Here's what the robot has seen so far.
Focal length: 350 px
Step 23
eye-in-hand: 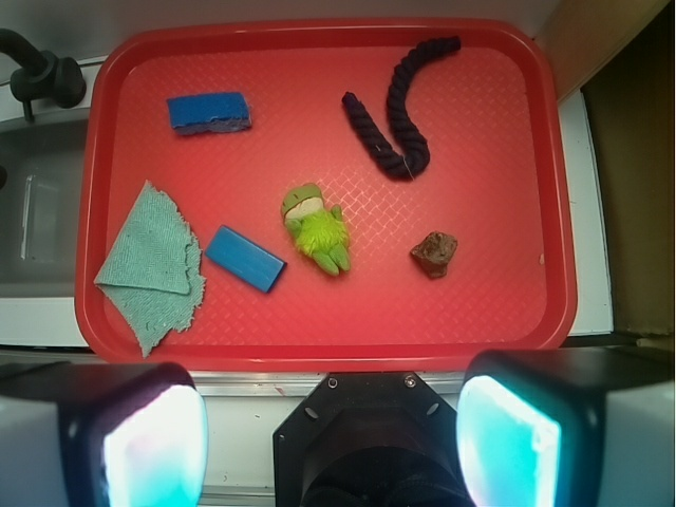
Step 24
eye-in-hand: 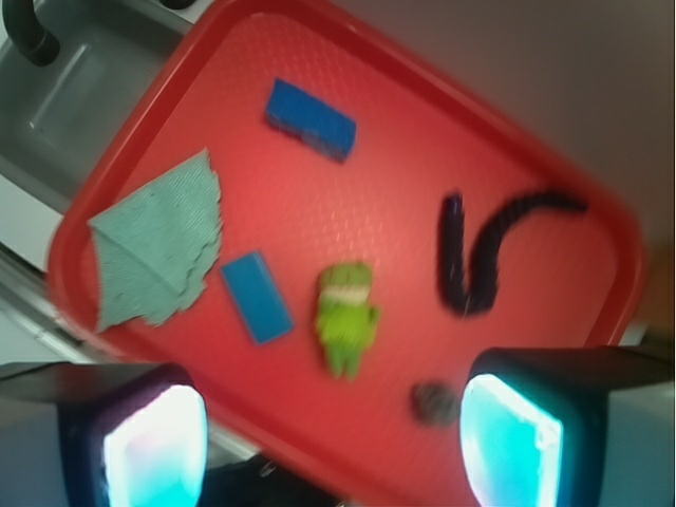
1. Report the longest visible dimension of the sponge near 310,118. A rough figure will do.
78 millimetres
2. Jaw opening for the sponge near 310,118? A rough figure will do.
36 millimetres
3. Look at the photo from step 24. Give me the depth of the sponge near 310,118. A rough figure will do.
280 millimetres
